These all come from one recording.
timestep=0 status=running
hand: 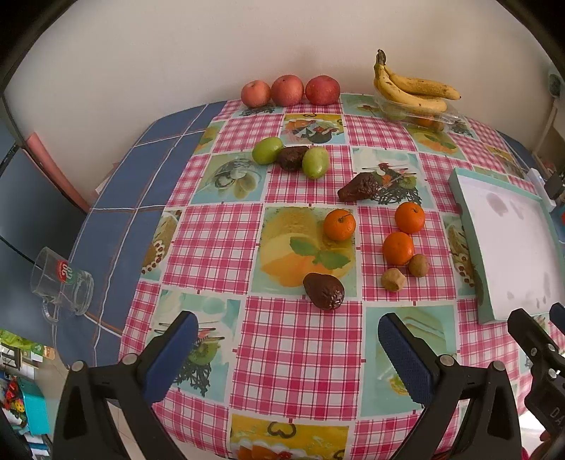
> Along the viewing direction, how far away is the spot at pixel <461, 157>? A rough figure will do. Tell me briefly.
285 mm or so.
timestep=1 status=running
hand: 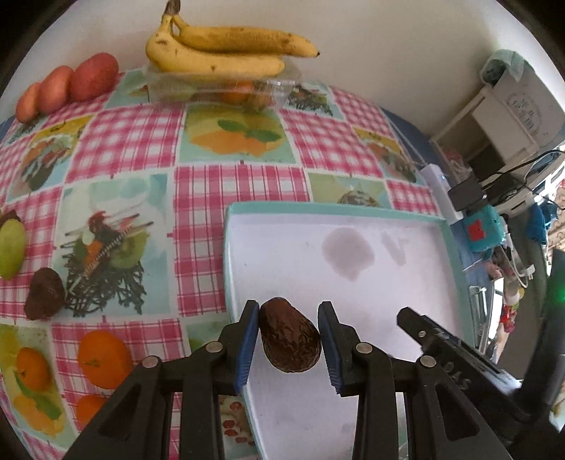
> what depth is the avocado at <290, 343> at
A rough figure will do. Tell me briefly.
It's roughly 97 mm from the lens.
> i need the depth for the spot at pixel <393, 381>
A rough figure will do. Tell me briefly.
54 mm from the camera.
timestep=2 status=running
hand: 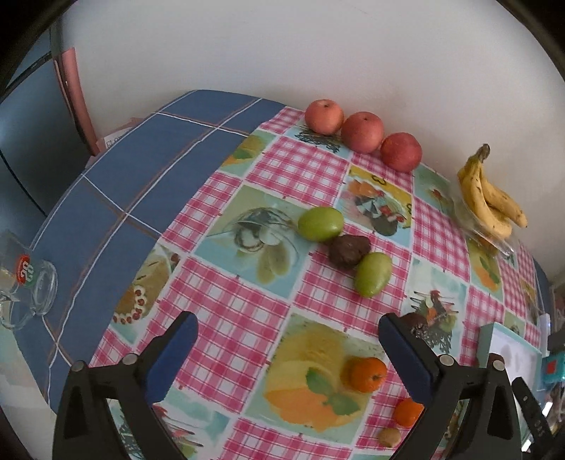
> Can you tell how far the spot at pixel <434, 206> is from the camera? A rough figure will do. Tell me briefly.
Depth: 319 mm.
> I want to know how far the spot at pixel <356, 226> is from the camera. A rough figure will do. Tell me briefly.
About 265 mm from the camera.
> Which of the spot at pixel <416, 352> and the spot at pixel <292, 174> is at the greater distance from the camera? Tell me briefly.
The spot at pixel <292, 174> is the farther one.
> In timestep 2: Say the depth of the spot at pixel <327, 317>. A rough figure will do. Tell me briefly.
Around 211 mm.
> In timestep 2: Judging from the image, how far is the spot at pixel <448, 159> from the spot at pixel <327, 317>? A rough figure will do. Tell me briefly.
Estimated: 419 mm.
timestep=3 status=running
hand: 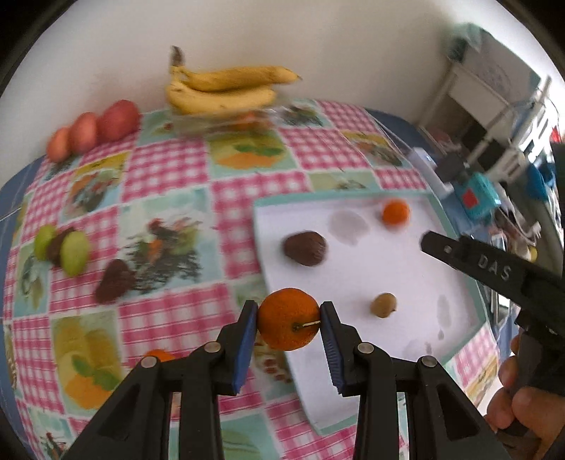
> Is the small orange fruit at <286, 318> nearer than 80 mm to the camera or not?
No
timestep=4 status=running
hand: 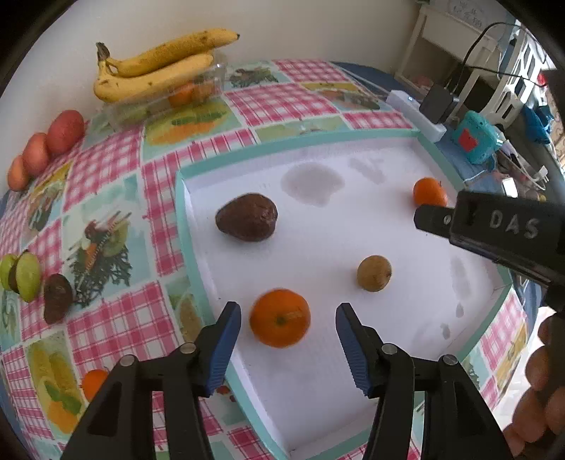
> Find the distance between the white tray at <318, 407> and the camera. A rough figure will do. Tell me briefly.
About 121 mm from the camera.
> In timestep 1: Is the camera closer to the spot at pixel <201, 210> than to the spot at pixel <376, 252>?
Yes
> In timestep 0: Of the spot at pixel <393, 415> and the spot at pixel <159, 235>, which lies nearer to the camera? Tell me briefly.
The spot at pixel <393, 415> is closest.
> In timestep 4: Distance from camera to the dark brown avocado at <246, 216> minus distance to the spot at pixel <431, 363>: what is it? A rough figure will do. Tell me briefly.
The gap is 77 mm.
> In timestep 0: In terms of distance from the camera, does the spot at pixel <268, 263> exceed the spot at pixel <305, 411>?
Yes
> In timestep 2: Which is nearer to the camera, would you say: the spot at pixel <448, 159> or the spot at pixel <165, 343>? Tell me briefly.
The spot at pixel <165, 343>, it seems.
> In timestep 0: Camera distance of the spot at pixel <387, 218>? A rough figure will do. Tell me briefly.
The spot at pixel <387, 218> sits about 254 mm away.
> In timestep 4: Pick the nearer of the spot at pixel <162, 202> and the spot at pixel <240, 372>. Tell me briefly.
The spot at pixel <240, 372>.
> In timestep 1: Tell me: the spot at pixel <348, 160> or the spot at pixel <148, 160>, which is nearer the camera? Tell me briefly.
The spot at pixel <148, 160> is in front.
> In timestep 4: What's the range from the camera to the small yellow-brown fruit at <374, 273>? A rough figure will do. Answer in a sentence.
The camera is 139 mm from the small yellow-brown fruit at <374, 273>.
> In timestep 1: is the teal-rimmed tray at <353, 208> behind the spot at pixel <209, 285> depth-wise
Yes
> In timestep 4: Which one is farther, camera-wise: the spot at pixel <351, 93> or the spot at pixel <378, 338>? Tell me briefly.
The spot at pixel <351, 93> sits farther back.
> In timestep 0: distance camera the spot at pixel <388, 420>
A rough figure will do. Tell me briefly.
About 144 mm.
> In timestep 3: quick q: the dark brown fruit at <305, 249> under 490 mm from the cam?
Yes
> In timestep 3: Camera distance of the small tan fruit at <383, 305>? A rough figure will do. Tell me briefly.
The depth is 200 mm.
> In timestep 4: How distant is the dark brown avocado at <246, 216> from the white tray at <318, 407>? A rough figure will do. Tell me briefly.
The distance is about 142 mm.
